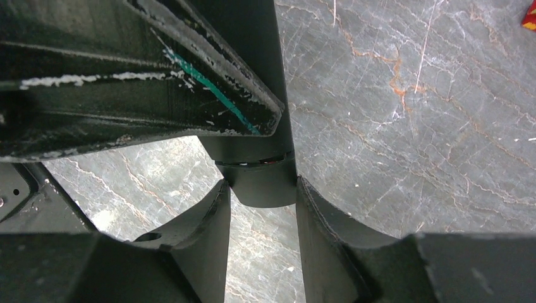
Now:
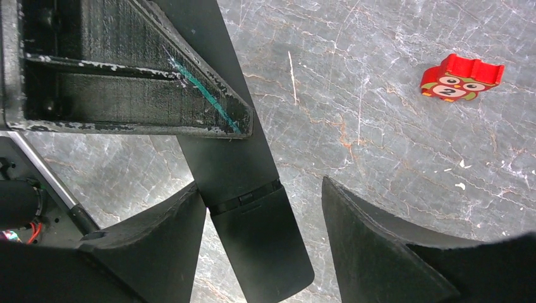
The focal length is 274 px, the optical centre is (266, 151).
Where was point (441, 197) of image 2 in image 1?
[516, 175]
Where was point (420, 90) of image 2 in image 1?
[521, 19]
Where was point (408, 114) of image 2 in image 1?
[494, 55]
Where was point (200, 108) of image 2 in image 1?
moved
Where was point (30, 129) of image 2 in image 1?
moved
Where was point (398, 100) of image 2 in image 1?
[484, 33]
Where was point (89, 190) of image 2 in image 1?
hidden
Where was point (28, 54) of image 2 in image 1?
moved
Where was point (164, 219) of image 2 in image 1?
on the gripper
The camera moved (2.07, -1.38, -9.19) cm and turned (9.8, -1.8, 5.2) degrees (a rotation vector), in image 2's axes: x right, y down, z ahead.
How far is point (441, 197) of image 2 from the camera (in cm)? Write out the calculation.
Same point in image 1: (516, 175)
Lens distortion: small
Without the rotation = (516, 175) rotated by (-9.8, 1.8, -5.2) degrees = (542, 200)
Shift in x = 542 - 441 = 101 px
Pixels from centre = 542 - 266 = 276 px
Depth = (focal length * move right - pixels from centre * move ahead) / shift = (274 * 2.07 - 276 * (-9.19)) / 101 = (567.18 - (-2536.44)) / 101 = 3103.62 / 101 = 30.7 cm
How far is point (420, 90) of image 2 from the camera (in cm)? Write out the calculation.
Same point in image 1: (521, 19)
Lens distortion: small
Without the rotation = (521, 19) rotated by (-9.8, 1.8, -5.2) degrees = (508, 49)
Shift in x = 508 - 420 = 88 px
Pixels from centre = 508 - 266 = 242 px
Depth = (focal length * move right - pixels from centre * move ahead) / shift = (274 * 2.07 - 242 * (-9.19)) / 88 = (567.18 - (-2223.98)) / 88 = 2791.16 / 88 = 31.7 cm
